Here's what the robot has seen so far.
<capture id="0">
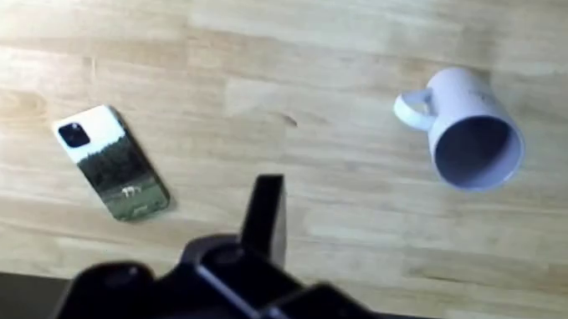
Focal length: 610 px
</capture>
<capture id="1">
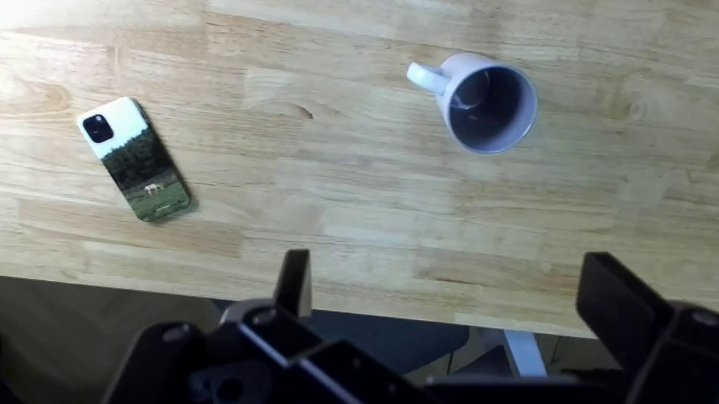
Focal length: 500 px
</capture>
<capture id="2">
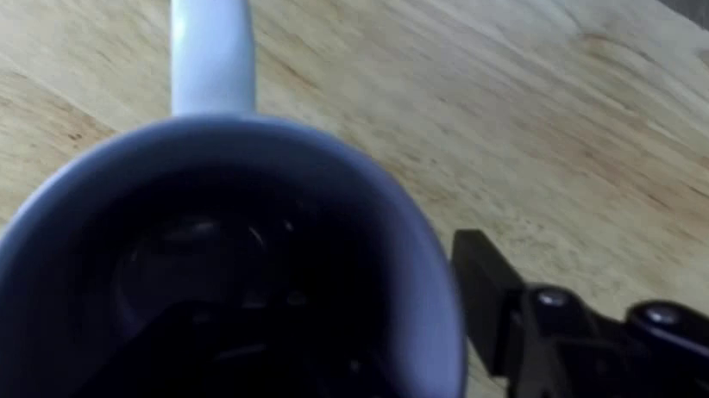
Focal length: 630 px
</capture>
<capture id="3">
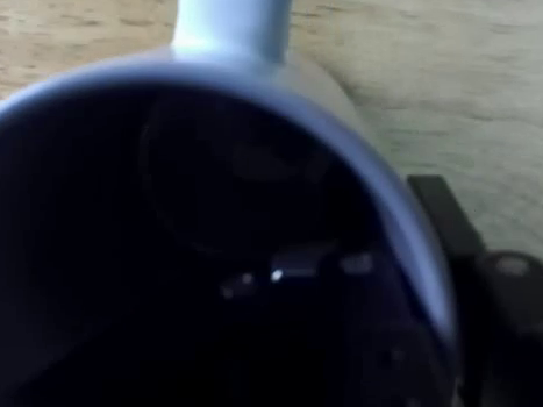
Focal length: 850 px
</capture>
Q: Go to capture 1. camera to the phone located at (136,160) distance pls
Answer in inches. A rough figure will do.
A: About 24 inches
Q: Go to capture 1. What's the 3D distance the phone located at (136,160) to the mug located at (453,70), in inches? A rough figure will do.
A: About 15 inches
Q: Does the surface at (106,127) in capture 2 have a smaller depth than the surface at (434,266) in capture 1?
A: Yes
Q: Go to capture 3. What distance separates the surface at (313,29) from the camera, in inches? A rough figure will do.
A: About 10 inches
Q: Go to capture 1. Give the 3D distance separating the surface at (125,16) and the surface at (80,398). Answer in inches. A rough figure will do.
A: About 62 inches
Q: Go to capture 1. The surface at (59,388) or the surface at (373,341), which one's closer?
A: The surface at (373,341)
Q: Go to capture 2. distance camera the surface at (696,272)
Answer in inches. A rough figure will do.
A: About 10 inches
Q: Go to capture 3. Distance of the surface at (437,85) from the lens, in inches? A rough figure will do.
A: About 10 inches
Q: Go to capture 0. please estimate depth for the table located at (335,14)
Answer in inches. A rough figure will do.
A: About 24 inches
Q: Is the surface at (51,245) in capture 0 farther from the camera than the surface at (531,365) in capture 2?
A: Yes
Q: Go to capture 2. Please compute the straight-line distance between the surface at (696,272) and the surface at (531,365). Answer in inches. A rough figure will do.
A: About 6 inches
